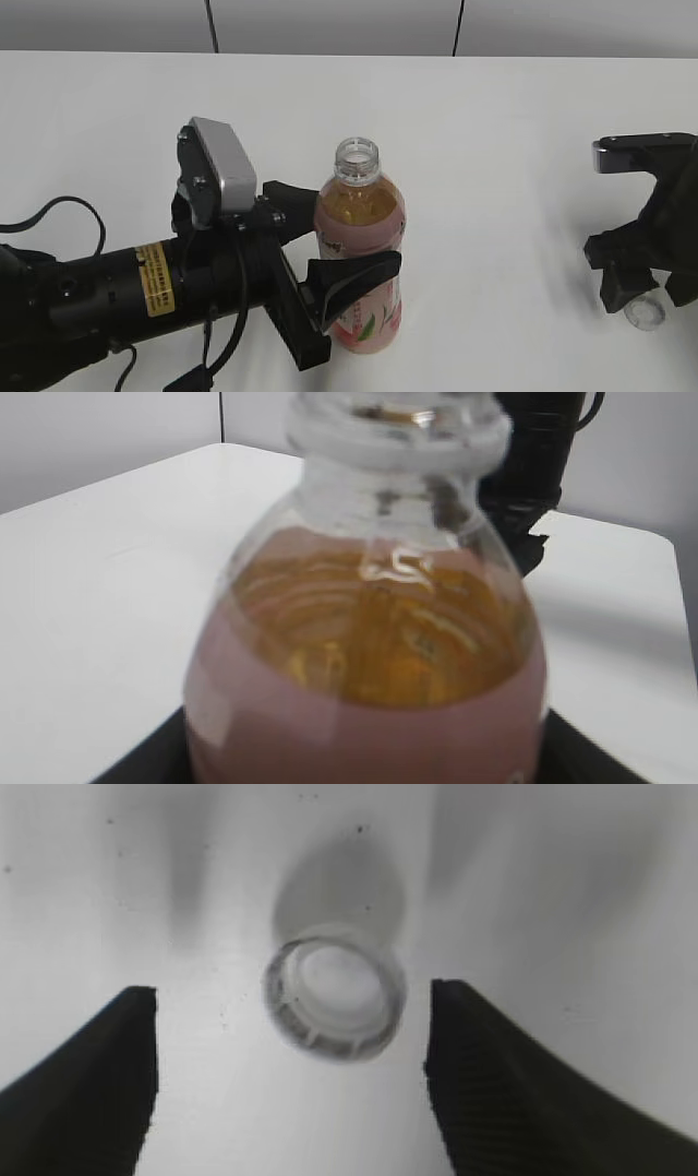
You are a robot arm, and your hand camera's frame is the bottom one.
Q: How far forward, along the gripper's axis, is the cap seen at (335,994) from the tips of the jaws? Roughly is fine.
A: about 0.02 meters
